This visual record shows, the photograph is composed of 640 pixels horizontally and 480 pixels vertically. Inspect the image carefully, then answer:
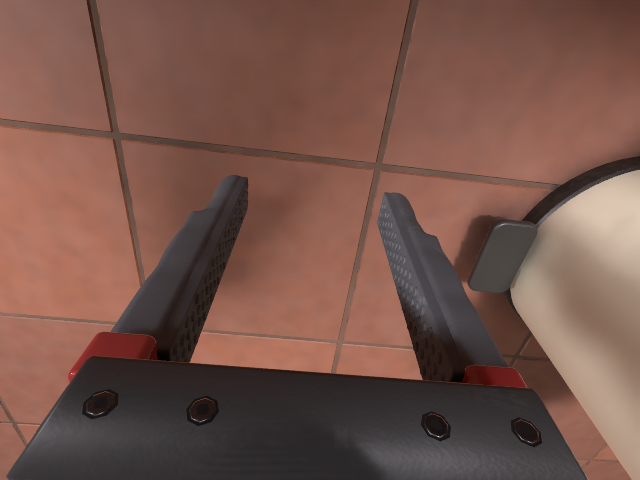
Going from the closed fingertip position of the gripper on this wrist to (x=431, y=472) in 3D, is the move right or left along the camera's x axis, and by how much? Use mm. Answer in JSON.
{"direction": "right", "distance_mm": 18}

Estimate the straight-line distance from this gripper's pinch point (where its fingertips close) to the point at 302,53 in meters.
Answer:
0.219

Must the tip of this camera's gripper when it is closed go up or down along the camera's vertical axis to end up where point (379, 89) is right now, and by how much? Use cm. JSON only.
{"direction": "up", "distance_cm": 12.6}

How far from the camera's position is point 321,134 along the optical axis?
14.29 inches

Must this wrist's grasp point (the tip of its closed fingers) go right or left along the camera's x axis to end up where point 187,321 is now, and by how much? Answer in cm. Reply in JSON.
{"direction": "left", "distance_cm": 3.0}

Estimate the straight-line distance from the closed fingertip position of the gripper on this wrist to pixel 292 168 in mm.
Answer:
225

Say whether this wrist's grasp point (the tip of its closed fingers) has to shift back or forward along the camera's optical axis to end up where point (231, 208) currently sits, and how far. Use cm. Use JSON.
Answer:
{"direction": "back", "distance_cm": 3.4}

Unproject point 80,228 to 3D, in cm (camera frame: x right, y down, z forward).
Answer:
(-28.5, -1.4, 42.1)

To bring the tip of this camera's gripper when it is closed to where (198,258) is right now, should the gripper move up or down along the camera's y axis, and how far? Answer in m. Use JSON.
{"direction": "down", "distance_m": 0.024}

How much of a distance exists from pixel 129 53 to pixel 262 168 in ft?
0.516

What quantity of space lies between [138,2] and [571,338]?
48.6cm

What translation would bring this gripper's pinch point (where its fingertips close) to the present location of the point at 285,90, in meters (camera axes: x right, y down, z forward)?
(-0.031, -0.125, 0.173)

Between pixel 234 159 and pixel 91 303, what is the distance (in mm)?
301

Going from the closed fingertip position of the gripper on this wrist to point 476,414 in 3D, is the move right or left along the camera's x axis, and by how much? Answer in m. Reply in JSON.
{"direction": "right", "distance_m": 0.029}

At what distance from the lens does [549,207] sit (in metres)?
0.386

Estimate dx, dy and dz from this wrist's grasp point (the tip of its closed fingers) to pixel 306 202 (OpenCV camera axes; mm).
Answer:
(-13, -24, 237)

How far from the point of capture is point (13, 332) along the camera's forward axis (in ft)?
1.682

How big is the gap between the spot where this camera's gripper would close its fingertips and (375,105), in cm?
22.1

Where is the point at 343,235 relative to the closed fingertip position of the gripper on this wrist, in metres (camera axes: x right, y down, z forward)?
(0.031, 0.013, 0.260)

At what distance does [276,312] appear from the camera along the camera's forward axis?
494 mm
